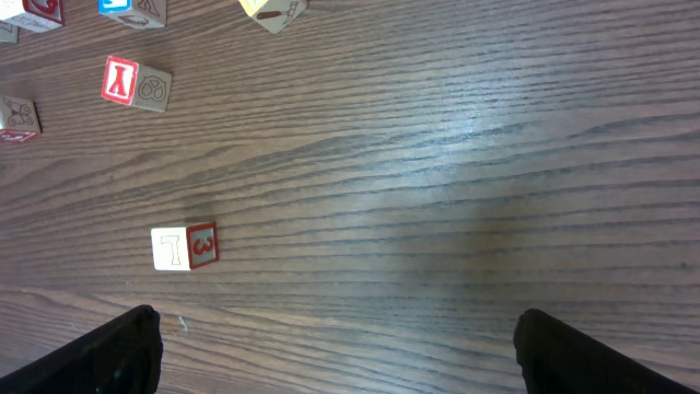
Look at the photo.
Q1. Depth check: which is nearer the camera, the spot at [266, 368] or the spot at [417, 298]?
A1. The spot at [417, 298]

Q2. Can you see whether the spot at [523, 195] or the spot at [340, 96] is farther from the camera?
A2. The spot at [340, 96]

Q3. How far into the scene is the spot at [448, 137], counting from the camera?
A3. 20.6 centimetres

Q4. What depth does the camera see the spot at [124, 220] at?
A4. 29.3 centimetres

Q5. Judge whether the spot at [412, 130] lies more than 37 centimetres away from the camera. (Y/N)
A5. N

